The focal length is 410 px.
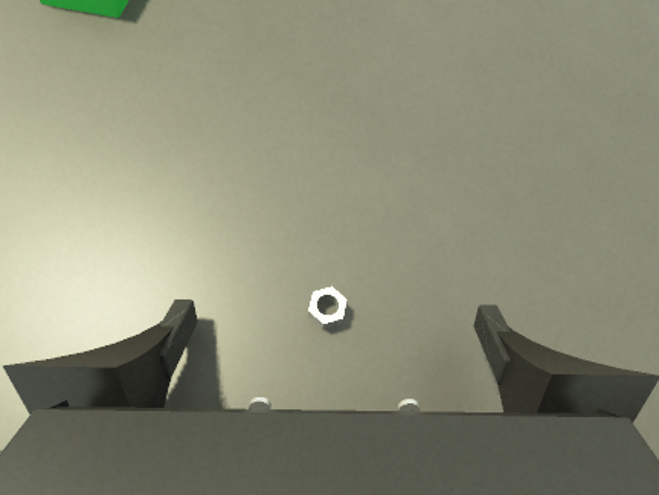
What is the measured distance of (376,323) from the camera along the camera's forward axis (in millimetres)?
155

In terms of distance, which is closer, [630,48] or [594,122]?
[594,122]

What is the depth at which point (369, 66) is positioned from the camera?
21.9cm

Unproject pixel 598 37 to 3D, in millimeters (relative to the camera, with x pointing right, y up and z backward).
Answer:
(163, 127, -248)

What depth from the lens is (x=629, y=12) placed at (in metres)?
0.26

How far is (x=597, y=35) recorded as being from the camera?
0.25 meters

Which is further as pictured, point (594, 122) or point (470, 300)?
point (594, 122)

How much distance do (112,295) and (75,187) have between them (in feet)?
0.17

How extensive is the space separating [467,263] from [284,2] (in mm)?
179

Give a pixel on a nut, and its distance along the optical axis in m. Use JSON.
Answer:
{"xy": [331, 298], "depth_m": 0.154}

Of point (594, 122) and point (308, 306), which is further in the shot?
point (594, 122)

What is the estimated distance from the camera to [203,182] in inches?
6.99

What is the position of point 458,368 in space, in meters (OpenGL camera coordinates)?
(0.048, -0.045, -0.149)

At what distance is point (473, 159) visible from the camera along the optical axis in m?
0.20

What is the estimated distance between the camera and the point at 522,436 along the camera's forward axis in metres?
0.08

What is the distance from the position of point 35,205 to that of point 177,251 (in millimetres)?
60

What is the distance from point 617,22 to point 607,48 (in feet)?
0.10

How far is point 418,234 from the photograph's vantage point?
17.4 cm
